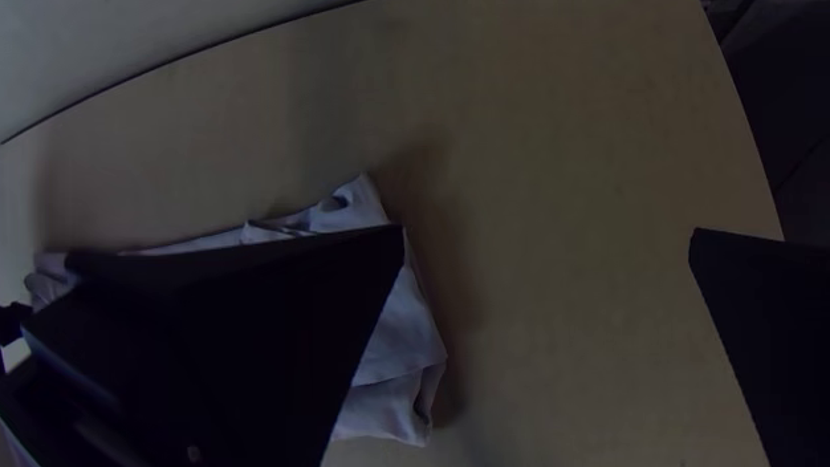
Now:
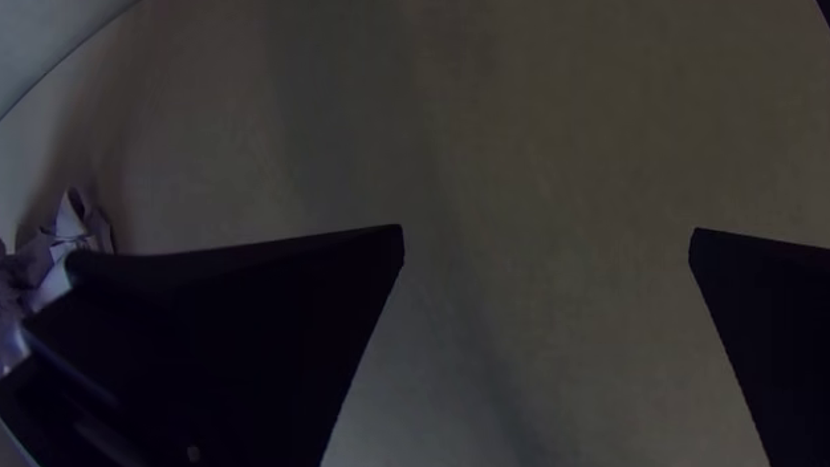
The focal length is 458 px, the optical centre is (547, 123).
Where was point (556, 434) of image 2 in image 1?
[501, 453]
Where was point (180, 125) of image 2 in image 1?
[215, 182]
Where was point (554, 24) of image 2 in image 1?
[525, 142]
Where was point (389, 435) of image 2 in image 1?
[372, 443]
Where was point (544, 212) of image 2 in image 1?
[504, 289]
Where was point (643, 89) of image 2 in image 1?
[589, 201]
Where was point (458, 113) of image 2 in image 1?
[444, 207]
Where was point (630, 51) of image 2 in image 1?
[582, 169]
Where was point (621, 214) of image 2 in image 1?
[562, 295]
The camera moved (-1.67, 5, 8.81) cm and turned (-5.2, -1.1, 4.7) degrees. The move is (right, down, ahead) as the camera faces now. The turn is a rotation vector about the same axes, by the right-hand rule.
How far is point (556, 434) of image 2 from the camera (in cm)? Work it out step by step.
In image 1: (501, 453)
Lens distortion: too large to triangulate
Estimated depth ≈ 24.4 cm
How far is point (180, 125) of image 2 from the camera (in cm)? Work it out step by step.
In image 1: (215, 182)
Lens distortion: too large to triangulate
Estimated depth ≈ 28.5 cm
